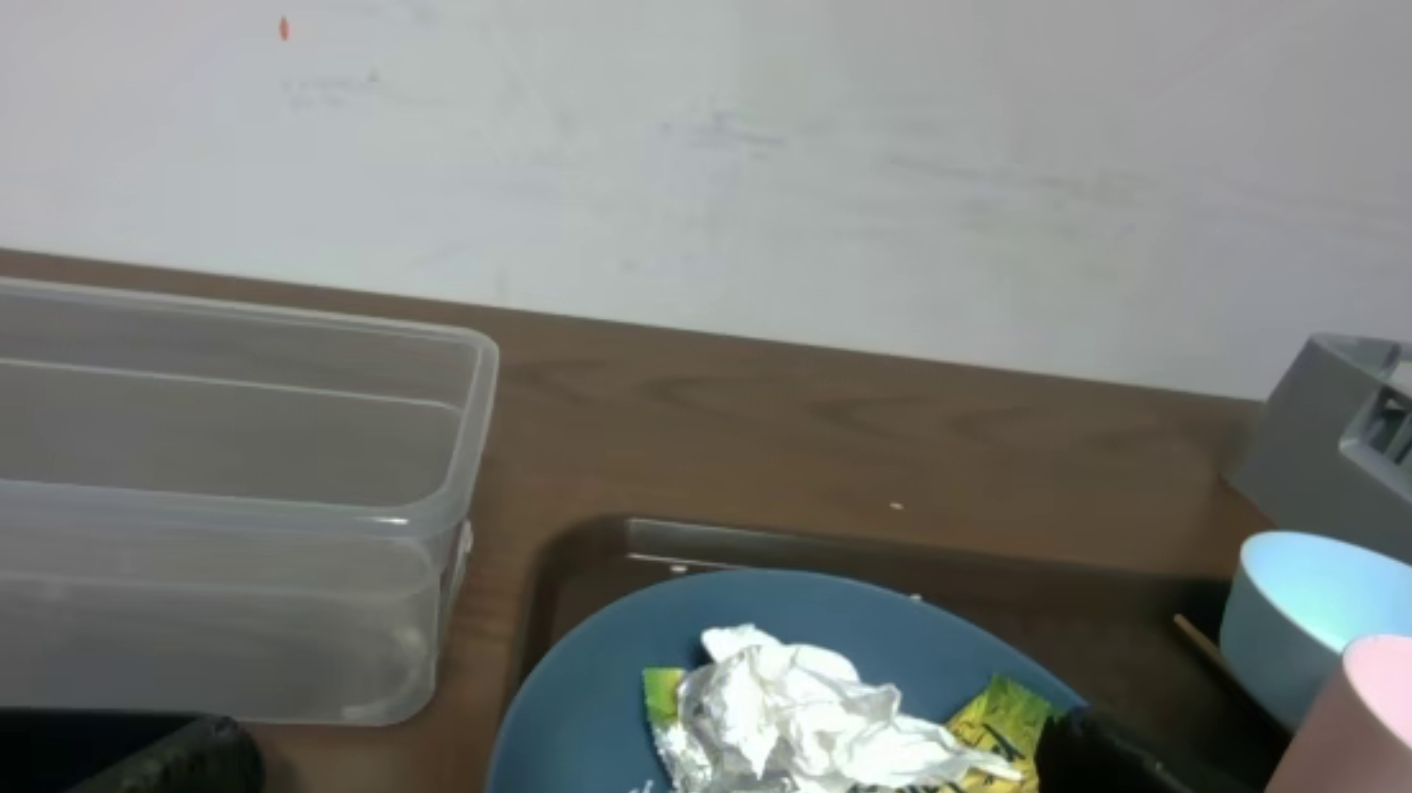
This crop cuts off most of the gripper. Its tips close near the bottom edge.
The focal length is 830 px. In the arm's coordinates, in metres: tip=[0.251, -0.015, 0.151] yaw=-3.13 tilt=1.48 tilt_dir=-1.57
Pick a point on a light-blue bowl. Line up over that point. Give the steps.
Light-blue bowl: at (1323, 592)
Spot straight below the gripper: below the picture
Gap right in the picture ≈ 0.340 m
Gap up in the picture ≈ 0.234 m
Picture right, in the arm's axes = (cos(yaw), sin(yaw)) = (cos(-3.13), sin(-3.13)) = (-1.000, -0.012)
Picture up, in the arm's axes = (-sin(yaw), cos(yaw)) = (0.012, -1.000)
Move = gap right × picture right + gap up × picture up = 0.340 × (-1.000, -0.012) + 0.234 × (0.012, -1.000) = (-0.337, -0.238) m
Target = tip + move = (0.251, -0.015) + (-0.337, -0.238) = (-0.086, -0.253) m
Distance to move = √((-0.337)² + (-0.238)²) = 0.413 m
Lined up already (within 0.02 m)? 0.413 ≥ 0.02, so no
